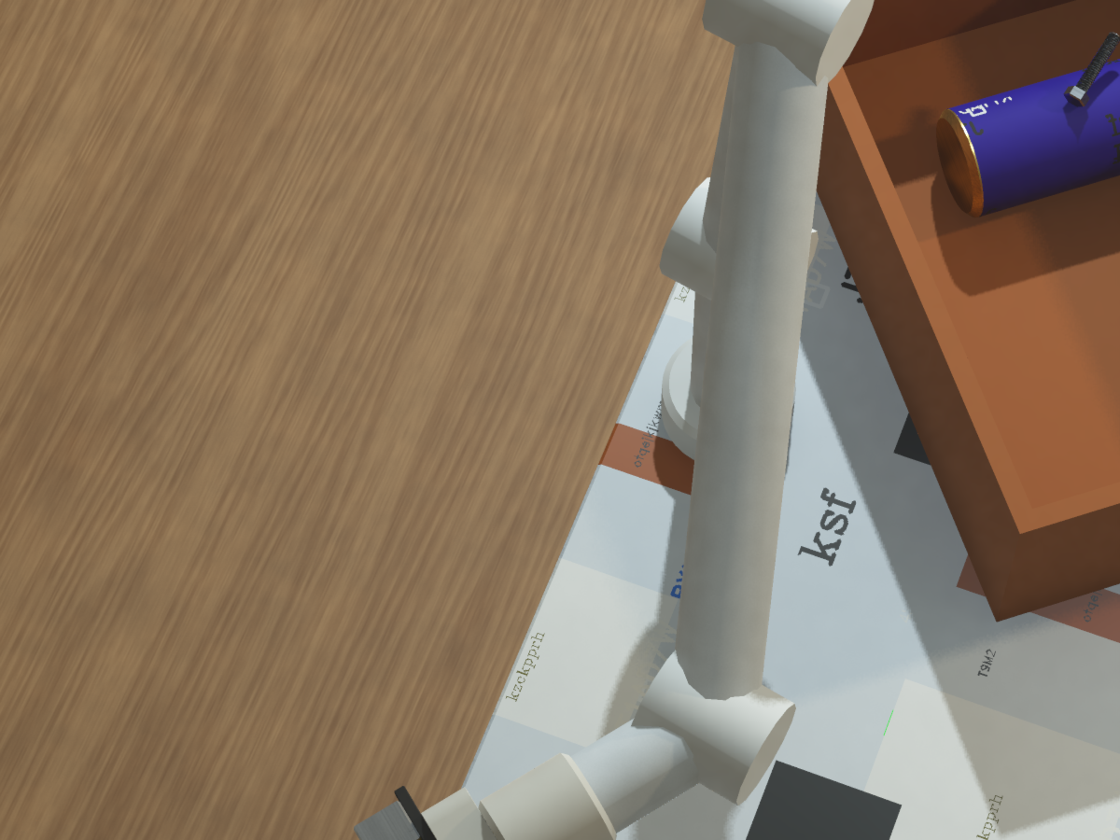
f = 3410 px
Q1. Which lies at a shorter distance from the camera: the bolt at pixel (x=1091, y=72) or pixel (x=148, y=315)?
A) pixel (x=148, y=315)
B) the bolt at pixel (x=1091, y=72)
A1. B

Q2. For this image, is pixel (x=467, y=749) less than 6 m away from the camera?
A) No
B) Yes
A2. B

Q3. distance camera pixel (x=141, y=210)
A) 1.44 m
B) 2.89 m
A3. B

